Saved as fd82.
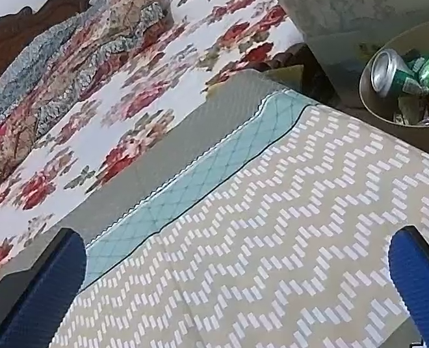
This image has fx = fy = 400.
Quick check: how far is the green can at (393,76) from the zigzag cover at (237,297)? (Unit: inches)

11.5

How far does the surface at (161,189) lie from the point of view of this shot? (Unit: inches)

21.1

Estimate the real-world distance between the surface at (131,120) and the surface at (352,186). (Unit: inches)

30.7

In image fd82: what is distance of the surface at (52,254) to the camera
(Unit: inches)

3.9

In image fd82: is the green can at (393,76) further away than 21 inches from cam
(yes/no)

No

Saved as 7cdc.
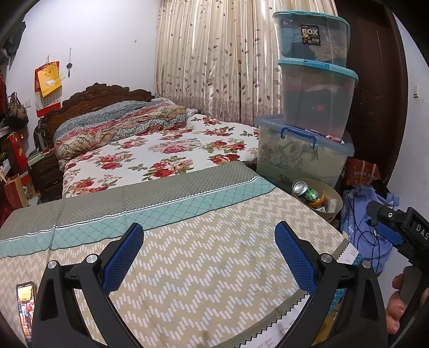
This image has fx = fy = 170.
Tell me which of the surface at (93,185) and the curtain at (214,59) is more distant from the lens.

curtain at (214,59)

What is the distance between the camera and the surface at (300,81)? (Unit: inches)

20.4

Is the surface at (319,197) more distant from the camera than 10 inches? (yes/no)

Yes

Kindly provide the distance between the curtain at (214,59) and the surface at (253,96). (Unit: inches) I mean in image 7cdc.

24.0

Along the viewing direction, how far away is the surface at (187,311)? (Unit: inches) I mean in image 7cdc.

7.6

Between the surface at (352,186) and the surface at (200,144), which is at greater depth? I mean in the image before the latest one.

surface at (200,144)

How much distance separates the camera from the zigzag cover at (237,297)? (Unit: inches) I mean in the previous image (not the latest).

12.8

